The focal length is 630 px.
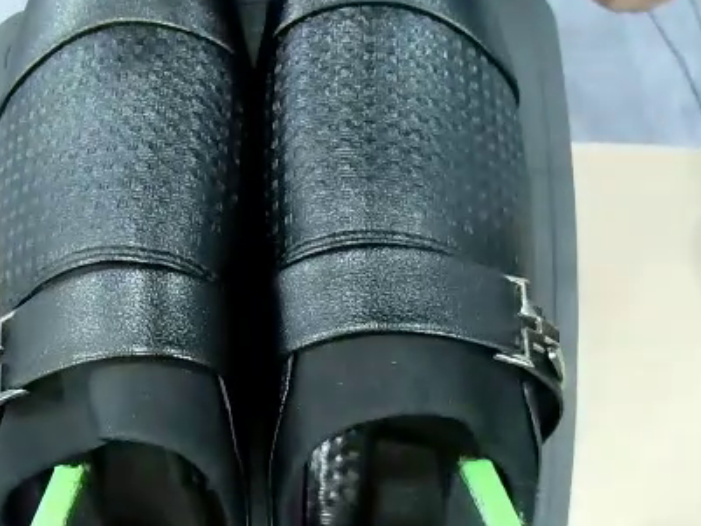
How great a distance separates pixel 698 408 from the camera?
322mm

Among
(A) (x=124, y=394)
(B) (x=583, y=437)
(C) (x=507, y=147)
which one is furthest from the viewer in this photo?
(B) (x=583, y=437)

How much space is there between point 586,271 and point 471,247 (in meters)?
0.21

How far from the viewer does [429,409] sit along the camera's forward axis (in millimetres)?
126

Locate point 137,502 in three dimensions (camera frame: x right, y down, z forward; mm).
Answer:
(-46, 52, 125)

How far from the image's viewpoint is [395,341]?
5.17 inches

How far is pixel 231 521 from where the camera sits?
0.423ft

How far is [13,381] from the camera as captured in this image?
124 mm

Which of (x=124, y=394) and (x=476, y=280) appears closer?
(x=124, y=394)

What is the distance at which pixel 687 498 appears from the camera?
0.31 meters

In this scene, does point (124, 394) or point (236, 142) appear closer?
point (124, 394)

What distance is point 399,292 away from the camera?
13.6 cm

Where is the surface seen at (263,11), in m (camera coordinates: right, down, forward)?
(-0.029, -0.089, 0.211)

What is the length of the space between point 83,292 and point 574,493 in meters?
0.28

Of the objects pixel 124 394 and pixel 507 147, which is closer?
pixel 124 394

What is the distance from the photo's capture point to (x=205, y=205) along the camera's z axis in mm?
146

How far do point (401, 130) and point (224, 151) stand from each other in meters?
0.04

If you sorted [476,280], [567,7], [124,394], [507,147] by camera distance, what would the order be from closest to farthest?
[124,394] < [476,280] < [507,147] < [567,7]

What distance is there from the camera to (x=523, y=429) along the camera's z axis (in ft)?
0.46

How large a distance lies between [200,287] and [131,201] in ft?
0.08

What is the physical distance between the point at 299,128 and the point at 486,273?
0.06 metres

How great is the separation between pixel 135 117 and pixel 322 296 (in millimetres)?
63

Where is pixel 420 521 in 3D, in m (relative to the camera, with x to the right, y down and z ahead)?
(0.017, 0.057, 0.133)
